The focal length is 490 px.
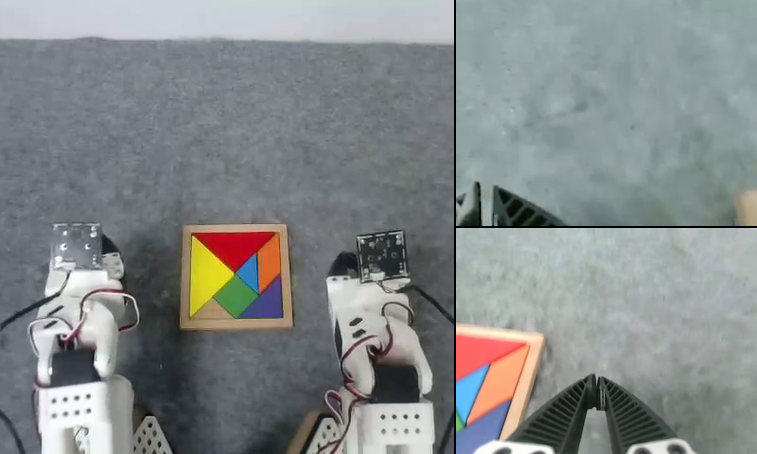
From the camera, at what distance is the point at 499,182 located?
0.20m

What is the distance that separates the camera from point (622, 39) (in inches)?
9.72

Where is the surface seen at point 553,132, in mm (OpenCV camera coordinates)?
(-23, 8, 214)

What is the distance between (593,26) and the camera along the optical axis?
0.25 meters

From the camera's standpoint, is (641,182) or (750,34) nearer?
(641,182)

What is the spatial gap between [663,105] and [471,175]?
0.09m

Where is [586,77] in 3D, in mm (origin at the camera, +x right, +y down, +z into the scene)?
(-9, -17, 232)

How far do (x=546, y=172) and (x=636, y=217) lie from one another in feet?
0.13

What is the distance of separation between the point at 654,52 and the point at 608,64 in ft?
0.08

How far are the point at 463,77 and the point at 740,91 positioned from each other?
12.8cm

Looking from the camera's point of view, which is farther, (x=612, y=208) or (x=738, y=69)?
(x=738, y=69)

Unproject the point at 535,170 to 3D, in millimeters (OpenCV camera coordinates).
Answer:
(-29, 24, 203)

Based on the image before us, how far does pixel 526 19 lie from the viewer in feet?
0.83

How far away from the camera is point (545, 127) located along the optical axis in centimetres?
21.5

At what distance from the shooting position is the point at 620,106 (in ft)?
0.74

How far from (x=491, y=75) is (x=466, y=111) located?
2.3 cm

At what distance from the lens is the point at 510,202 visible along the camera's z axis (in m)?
0.12

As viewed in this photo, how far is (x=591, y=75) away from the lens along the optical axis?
0.23 metres

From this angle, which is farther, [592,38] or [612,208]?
[592,38]

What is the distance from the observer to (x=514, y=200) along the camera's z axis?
0.12 m
